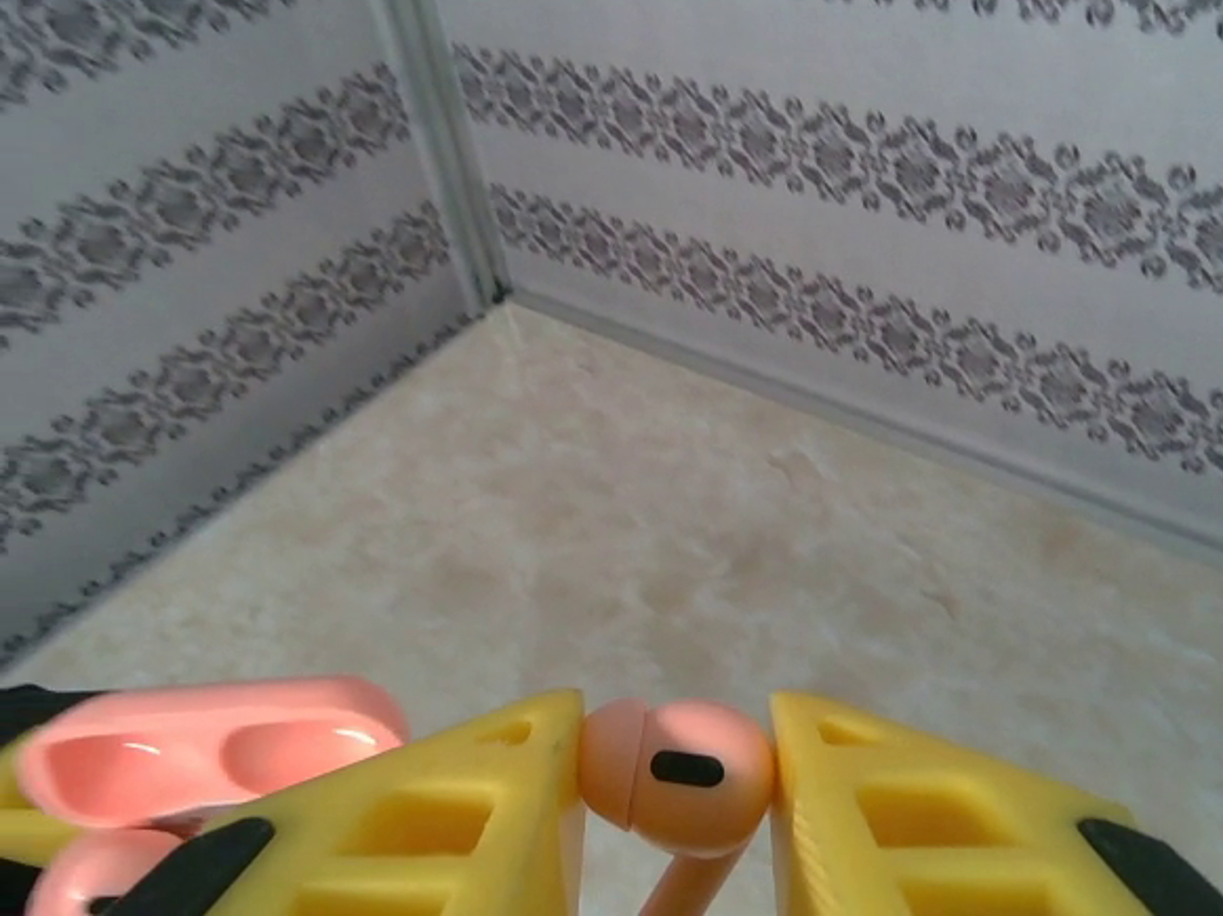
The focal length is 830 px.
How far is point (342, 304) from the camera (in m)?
0.768
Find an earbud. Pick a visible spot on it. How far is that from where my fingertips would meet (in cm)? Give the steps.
Where the fingertips would meet: pixel (679, 732), depth ≈ 9.3 cm
Earbud: pixel (680, 773), depth ≈ 8.1 cm
Forward = object depth - fingertip depth = 8.1 - 9.3 = -1.2 cm
Right of the fingertips ≈ 0.0 cm
Down from the fingertips ≈ 0.0 cm
Straight-line distance = √(forward² + right² + down²) = √((-1.2)² + 0.0² + 0.0²) = 1.2 cm
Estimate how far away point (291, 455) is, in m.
0.780
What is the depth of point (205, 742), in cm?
12.9
